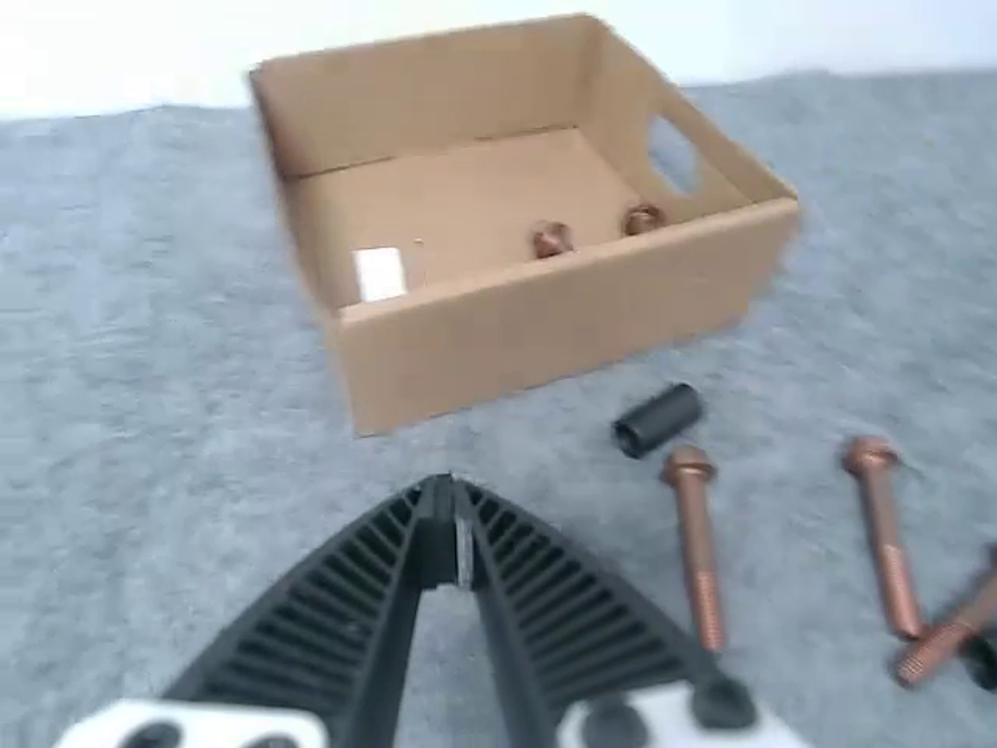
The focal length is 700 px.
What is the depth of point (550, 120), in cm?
43.0
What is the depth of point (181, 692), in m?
0.08
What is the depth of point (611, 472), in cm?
26.8
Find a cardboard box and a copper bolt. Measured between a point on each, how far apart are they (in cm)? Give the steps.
Cardboard box: pixel (427, 148), depth ≈ 41.6 cm
Copper bolt: pixel (870, 458), depth ≈ 25.8 cm
Gap in the image plane ≈ 23.8 cm
Depth gap = 41.6 - 25.8 = 15.8 cm
Straight-line distance = √(gap in the image plane² + depth gap²) = √(23.8² + 15.8²) = 28.6 cm
